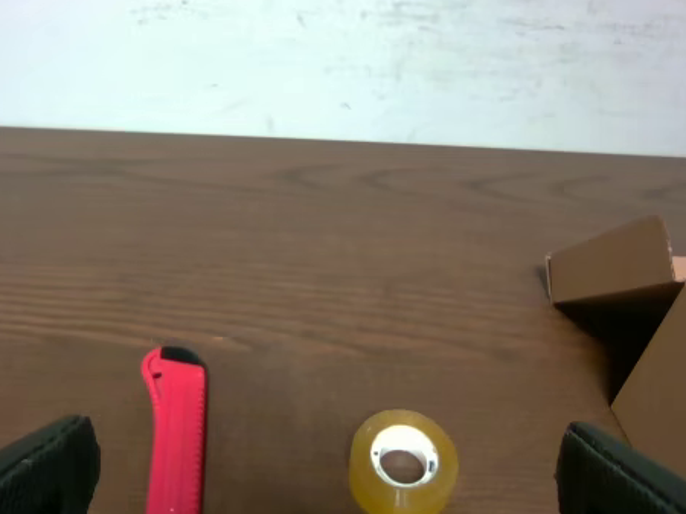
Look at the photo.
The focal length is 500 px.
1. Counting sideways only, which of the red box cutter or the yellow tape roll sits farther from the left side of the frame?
the yellow tape roll
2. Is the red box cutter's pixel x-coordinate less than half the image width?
yes
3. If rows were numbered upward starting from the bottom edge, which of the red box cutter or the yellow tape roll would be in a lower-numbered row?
the yellow tape roll
